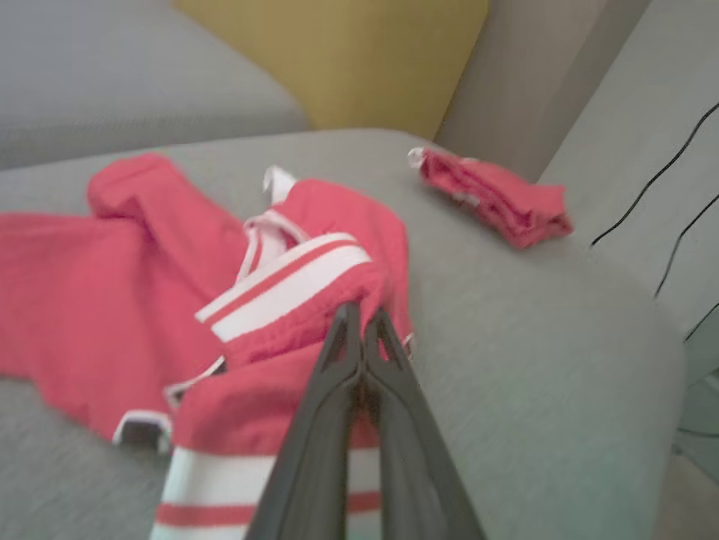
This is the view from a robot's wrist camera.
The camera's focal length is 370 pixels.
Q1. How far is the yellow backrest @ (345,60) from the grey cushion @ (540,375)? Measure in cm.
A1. Just about 55.3 cm.

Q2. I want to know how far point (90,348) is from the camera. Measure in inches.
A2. Roughly 6.0 in.

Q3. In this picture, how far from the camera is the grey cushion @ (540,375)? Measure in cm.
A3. Somewhere near 25.3 cm.

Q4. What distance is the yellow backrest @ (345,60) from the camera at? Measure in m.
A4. Close to 0.593 m.

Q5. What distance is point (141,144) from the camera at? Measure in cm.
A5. Depth: 44.1 cm.

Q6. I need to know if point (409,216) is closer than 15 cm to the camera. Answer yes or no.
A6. no

